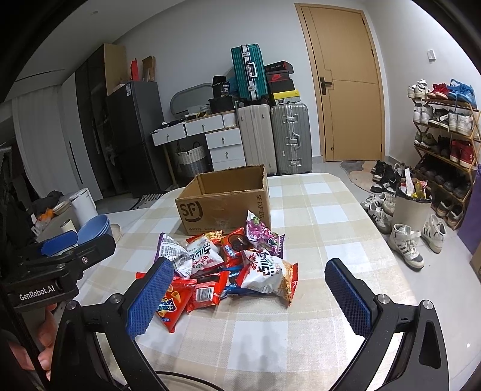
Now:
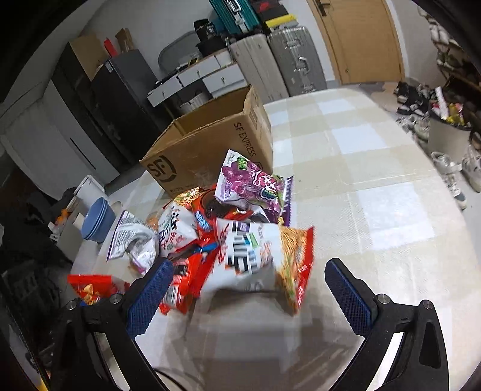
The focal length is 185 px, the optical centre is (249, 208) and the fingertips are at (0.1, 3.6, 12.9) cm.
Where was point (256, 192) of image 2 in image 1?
[266, 239]
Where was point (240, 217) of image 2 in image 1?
[257, 251]
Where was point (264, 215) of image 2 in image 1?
[268, 253]
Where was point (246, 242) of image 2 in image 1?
[266, 261]
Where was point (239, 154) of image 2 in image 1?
[254, 215]
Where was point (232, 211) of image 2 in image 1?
[250, 248]
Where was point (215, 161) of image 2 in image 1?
[235, 216]
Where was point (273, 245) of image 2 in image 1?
[280, 264]
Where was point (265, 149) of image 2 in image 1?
[269, 214]
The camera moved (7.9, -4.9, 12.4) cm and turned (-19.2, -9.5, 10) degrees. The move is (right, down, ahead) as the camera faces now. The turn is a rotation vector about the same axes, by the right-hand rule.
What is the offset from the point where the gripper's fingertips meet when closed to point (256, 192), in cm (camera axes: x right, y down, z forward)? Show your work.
In image 1: (266, 239)
Lens distortion: small
Corrected for the turn = (266, 239) rotated by (19.2, 9.5, -10) degrees = (298, 170)
Parallax in x = 298 - 256 = 42 px
Pixels from centre = 298 - 249 = 49 px
Depth = (focal length × move right - pixels from centre × move ahead) / parallax = (185 × 7.9 - 49 × 12.4) / 42 = (1461.5 - 607.6) / 42 = 853.9 / 42 = 20.3 cm
Right of the camera = (x - centre x) × depth / focal length = (256 - 249) × 20.3 / 185 = 0.8 cm
Down from the camera = (y - centre y) × depth / focal length = (192 - 208) × 20.3 / 185 = -1.8 cm
Offset = (right, down, depth) - fingertips = (0.8, -1.8, 20.3) - (0.1, 3.6, 12.9) = (0.7, -5.4, 7.4) cm
Is that point where the fingertips would close? no
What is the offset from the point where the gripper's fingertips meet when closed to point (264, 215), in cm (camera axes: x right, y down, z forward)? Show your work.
In image 1: (268, 253)
Lens distortion: small
Corrected for the turn = (268, 253) rotated by (19.2, 9.5, -10) degrees = (301, 184)
Parallax in x = 301 - 264 = 37 px
Pixels from centre = 301 - 249 = 52 px
Depth = (focal length × move right - pixels from centre × move ahead) / parallax = (185 × 7.9 - 52 × 12.4) / 37 = (1461.5 - 644.8) / 37 = 816.7 / 37 = 22.1 cm
Right of the camera = (x - centre x) × depth / focal length = (264 - 249) × 22.1 / 185 = 1.8 cm
Down from the camera = (y - centre y) × depth / focal length = (215 - 208) × 22.1 / 185 = 0.8 cm
Offset = (right, down, depth) - fingertips = (1.8, 0.8, 22.1) - (0.1, 3.6, 12.9) = (1.7, -2.8, 9.2) cm
Is that point where the fingertips would close? no
